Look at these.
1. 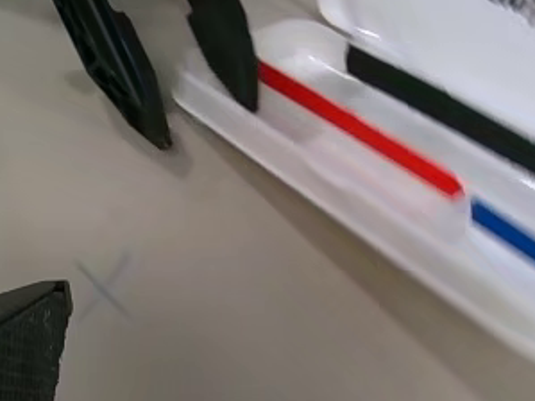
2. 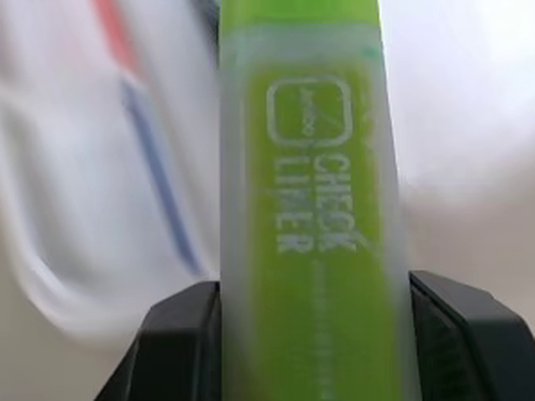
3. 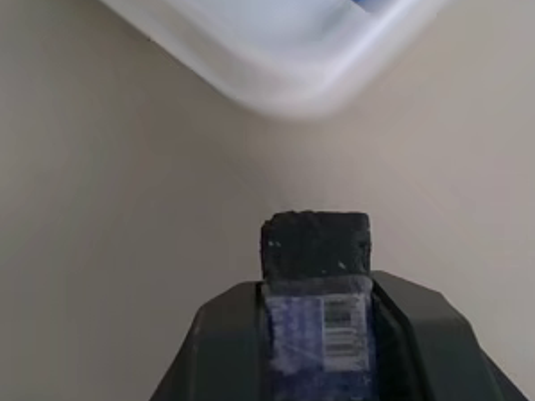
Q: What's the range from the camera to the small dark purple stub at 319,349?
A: Approximately 3.2 in
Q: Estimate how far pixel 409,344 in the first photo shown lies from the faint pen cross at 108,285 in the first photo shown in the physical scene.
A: Approximately 4.0 in
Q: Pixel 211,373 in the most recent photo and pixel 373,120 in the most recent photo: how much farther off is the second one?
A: Approximately 3.2 in
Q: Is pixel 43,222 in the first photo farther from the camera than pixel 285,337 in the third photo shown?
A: Yes
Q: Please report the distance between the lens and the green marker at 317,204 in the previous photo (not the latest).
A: Approximately 3.5 in
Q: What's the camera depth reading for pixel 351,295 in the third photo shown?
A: Approximately 3.3 in
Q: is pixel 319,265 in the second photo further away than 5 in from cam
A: No
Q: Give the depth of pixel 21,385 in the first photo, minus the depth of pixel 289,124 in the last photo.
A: -2.6 in
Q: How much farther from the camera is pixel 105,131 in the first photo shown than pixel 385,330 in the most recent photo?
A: 7.5 in
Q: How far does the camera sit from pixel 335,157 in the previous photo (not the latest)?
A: Approximately 3.6 in
